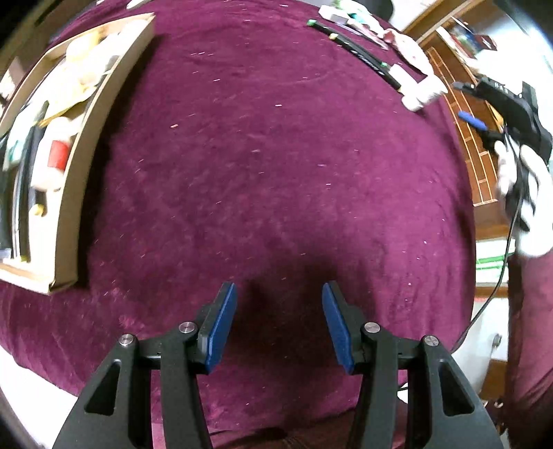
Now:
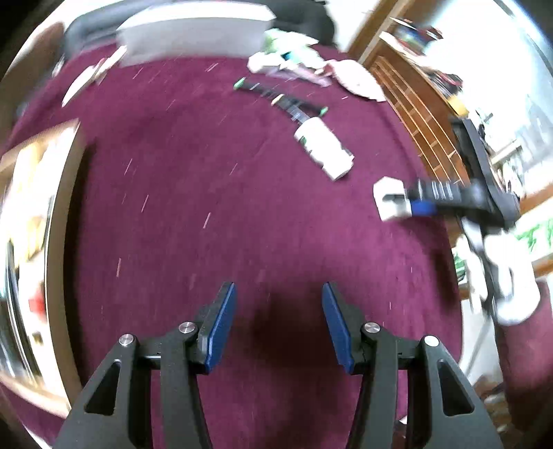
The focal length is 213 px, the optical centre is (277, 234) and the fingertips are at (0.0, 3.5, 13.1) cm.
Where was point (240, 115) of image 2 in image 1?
[312, 45]
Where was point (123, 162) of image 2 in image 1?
[187, 60]
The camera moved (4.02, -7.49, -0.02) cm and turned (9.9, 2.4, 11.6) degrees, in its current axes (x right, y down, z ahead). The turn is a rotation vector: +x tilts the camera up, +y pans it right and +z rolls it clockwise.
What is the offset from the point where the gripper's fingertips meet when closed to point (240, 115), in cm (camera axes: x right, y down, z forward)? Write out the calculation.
In image 1: (312, 45)
Lens distortion: too large to triangulate
Depth by eye ≈ 26.2 cm
Right of the camera ≈ -5.1 cm
Down from the camera ≈ -16.6 cm
Offset = (right, down, depth) - fingertips = (-5.1, -16.6, 26.2) - (0.0, 3.5, 13.1) = (-5.1, -20.1, 13.1) cm
Between the fingers? no
